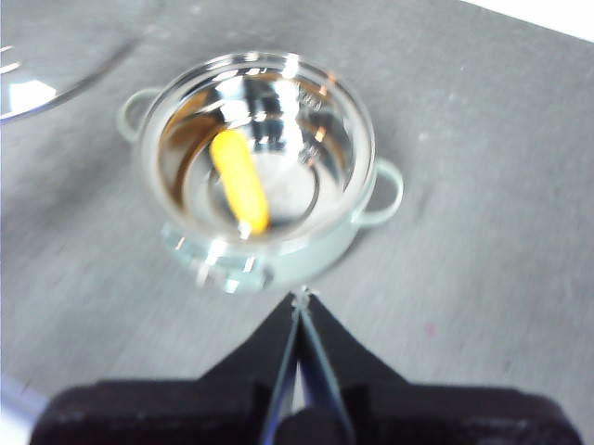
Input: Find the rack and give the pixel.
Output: I can't tell, because I don't see any rack.
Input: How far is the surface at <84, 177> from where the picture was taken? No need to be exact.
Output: roughly 56 centimeters
